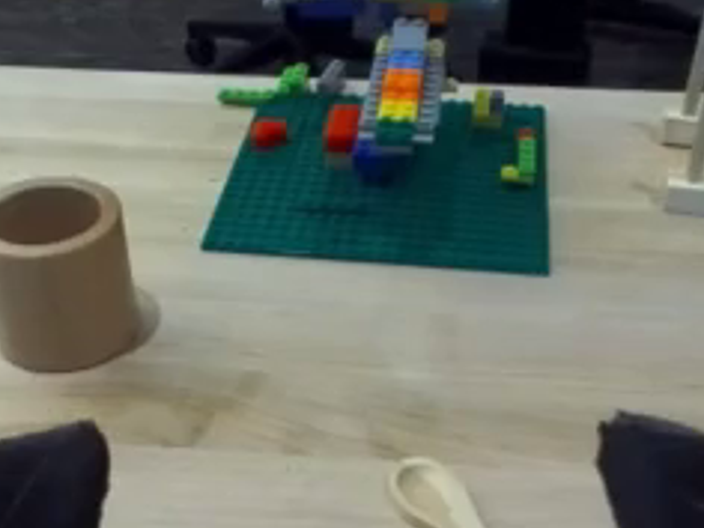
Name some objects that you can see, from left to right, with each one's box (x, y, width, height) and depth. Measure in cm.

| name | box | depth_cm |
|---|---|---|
| green lego baseplate | [203, 95, 349, 179] | 53.3 |
| colorful lego model | [501, 128, 39, 60] | 54.6 |

